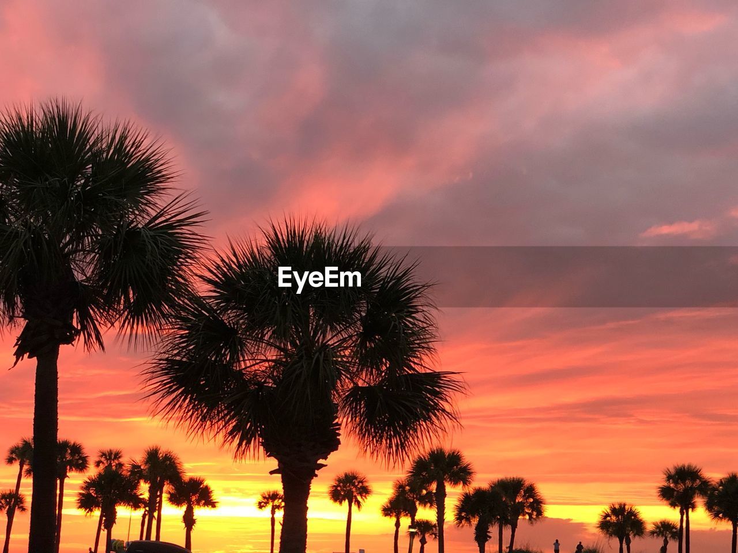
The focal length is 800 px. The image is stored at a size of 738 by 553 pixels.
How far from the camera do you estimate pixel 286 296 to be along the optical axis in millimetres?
19859

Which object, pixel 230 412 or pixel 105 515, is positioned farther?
pixel 105 515

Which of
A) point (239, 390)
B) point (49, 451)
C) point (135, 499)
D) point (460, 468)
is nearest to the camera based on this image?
point (49, 451)

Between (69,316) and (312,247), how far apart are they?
6.31 m

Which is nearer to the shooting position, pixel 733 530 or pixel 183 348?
pixel 183 348

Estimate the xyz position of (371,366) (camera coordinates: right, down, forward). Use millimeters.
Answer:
(65, 2259, 20047)

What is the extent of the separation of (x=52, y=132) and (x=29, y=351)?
474 centimetres

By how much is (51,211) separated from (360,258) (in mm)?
7713

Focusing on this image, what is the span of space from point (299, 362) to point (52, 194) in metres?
6.58

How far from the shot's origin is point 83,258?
696 inches

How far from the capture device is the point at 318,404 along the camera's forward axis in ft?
64.6

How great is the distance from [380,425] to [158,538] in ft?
175

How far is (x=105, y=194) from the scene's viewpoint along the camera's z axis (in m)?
17.4

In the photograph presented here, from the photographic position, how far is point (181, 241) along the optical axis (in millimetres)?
18391

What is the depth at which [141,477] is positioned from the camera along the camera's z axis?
63.9 meters

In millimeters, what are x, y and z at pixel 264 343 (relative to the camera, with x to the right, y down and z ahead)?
(-2595, 1660, 19969)

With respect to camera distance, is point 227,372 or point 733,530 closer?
point 227,372

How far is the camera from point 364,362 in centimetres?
1998

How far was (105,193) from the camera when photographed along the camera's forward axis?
57.2ft

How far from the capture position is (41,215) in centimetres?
1669

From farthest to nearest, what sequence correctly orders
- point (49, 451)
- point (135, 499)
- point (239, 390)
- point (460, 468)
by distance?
point (135, 499) > point (460, 468) > point (239, 390) > point (49, 451)

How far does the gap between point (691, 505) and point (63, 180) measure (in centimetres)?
6171

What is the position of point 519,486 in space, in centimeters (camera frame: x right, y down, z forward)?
(1109, 1546, 5891)
